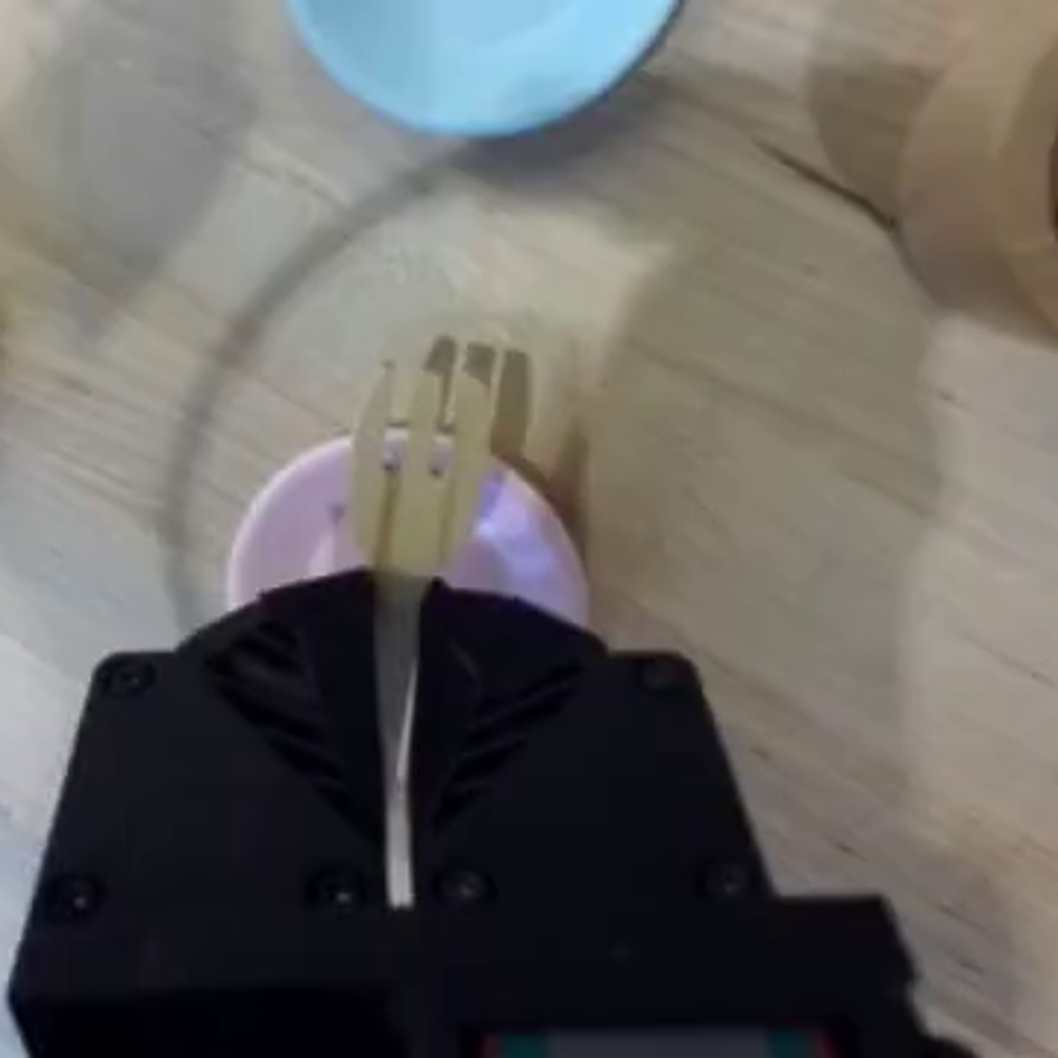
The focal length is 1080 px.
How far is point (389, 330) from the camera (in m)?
0.23
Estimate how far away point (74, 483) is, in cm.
25.4
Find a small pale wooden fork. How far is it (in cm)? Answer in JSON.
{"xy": [415, 498], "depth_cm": 20.3}
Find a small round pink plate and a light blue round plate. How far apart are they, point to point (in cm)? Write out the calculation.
Small round pink plate: pixel (521, 562), depth ≈ 22.4 cm
Light blue round plate: pixel (474, 69), depth ≈ 20.5 cm
Offset across the image ≈ 9.6 cm
Depth offset = 22.4 - 20.5 = 1.9 cm
Total distance = sqrt(offset across the image^2 + depth offset^2) = sqrt(9.6^2 + 1.9^2) = 9.8 cm
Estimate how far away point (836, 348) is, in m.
0.21
